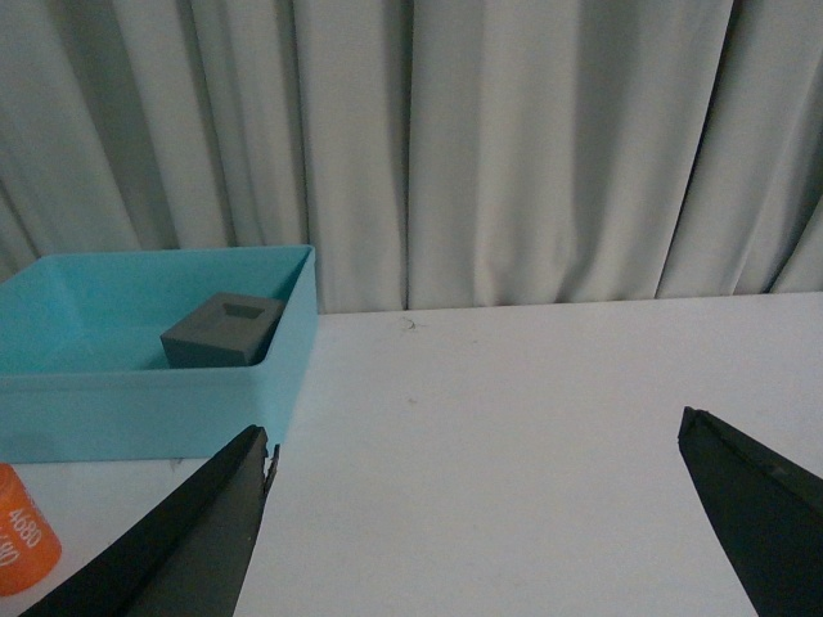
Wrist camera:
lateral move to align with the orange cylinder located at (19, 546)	Left 0.267 m.
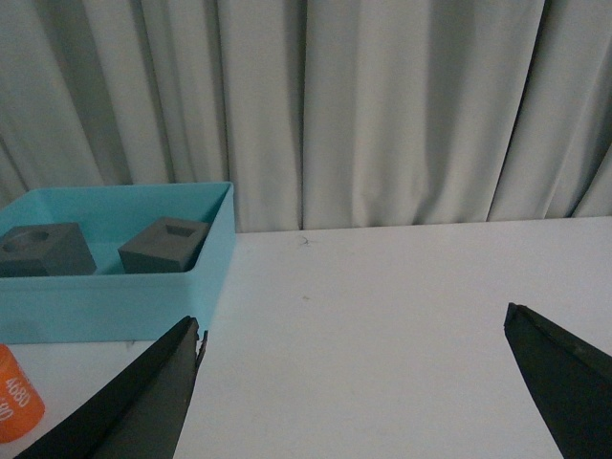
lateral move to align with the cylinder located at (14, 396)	Left 0.266 m.
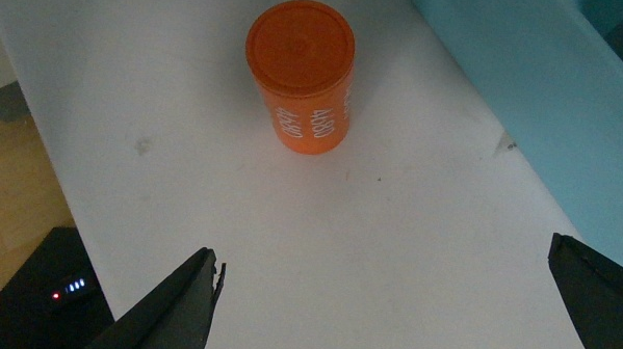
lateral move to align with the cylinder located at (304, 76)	Left 0.020 m.
